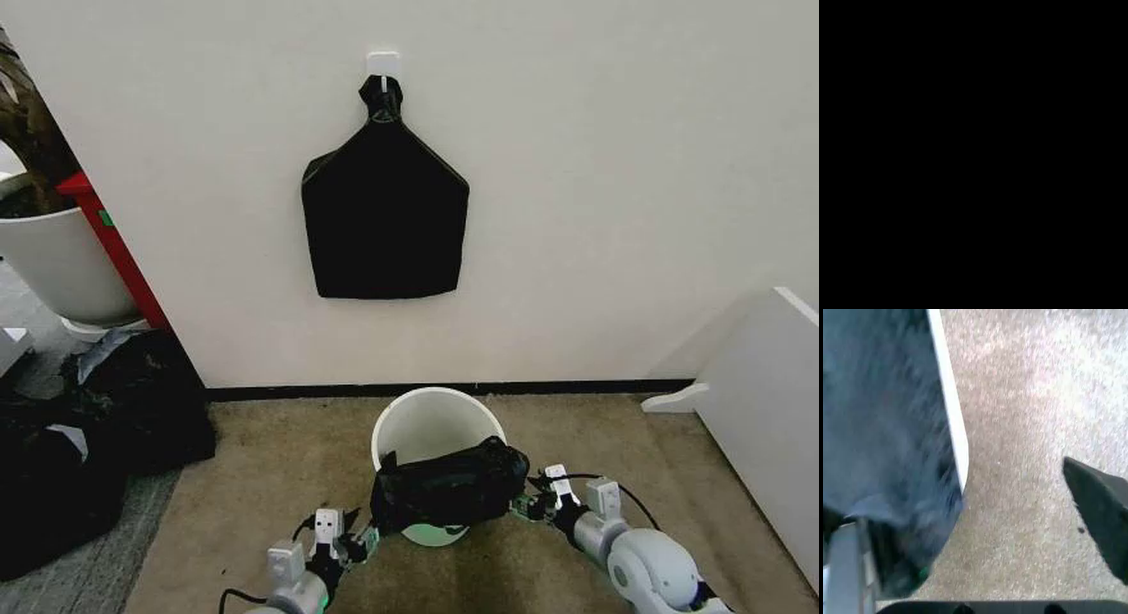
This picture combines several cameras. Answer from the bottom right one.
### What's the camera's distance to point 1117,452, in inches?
11

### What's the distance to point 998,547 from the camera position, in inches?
10

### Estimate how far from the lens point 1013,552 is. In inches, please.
10

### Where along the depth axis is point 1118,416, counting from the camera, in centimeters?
29

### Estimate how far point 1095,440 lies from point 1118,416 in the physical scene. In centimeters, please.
4

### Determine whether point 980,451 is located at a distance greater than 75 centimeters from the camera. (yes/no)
no

